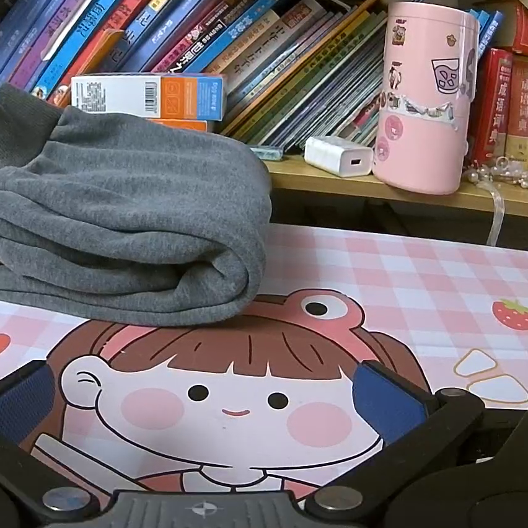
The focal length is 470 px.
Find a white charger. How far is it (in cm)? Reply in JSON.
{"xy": [341, 154], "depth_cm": 38.0}
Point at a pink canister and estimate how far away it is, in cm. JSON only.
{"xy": [428, 95], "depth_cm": 32.7}
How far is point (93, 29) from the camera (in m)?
0.44
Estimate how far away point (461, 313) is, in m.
0.27
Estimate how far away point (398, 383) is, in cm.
10.6
